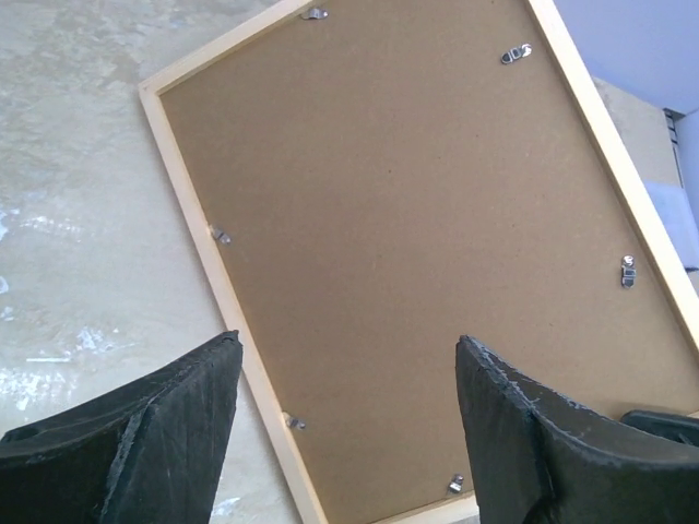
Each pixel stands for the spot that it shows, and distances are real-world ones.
dist the point at (338,343) to the point at (379,464)	10 cm.
range the point at (188,37) to the point at (470,26)	28 cm.
farther from lens, the point at (470,26) or the point at (191,211)	The point at (191,211).
deeper of the point at (306,166) and the point at (188,37)	The point at (188,37).
